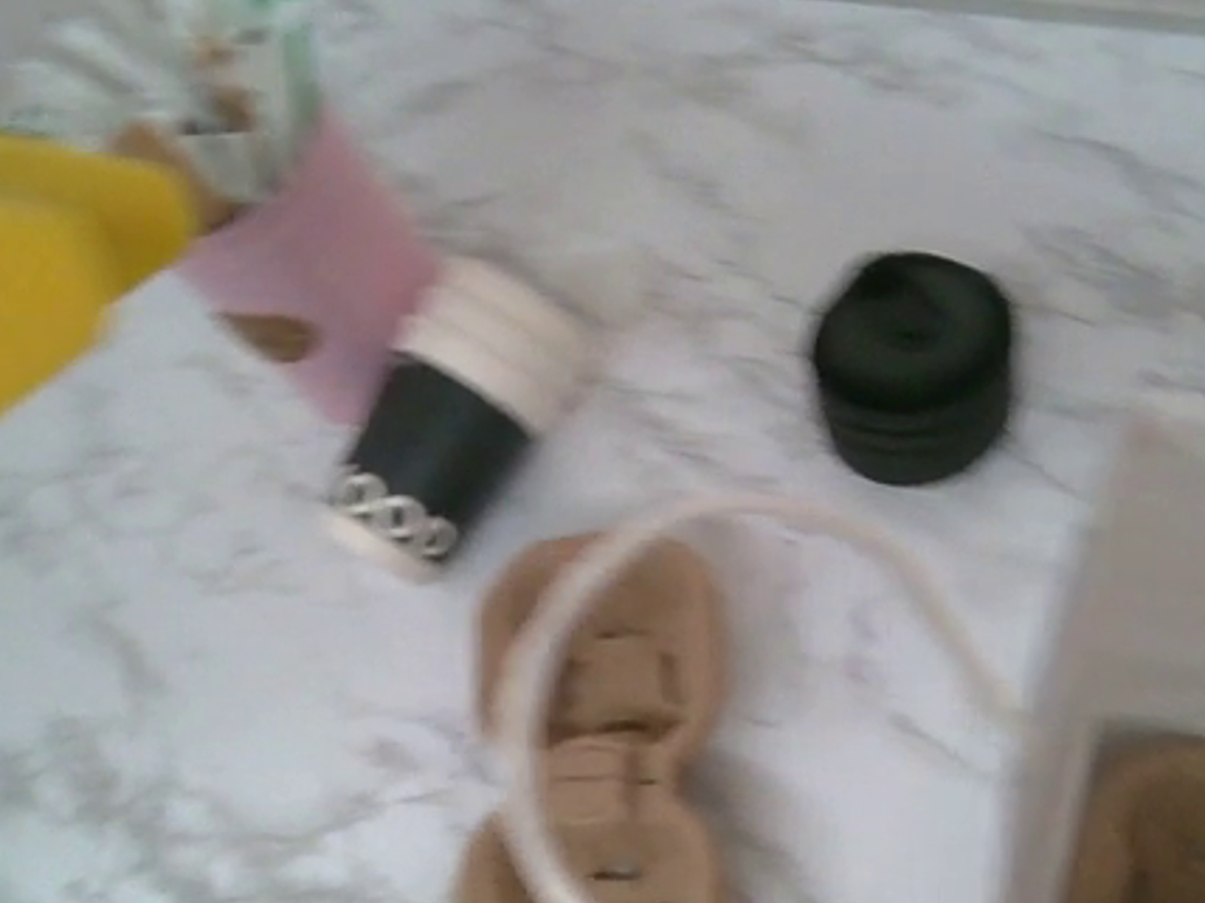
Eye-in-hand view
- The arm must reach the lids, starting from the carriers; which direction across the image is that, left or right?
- Right
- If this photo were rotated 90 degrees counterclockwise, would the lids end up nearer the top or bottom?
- Top
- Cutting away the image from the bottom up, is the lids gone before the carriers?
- No
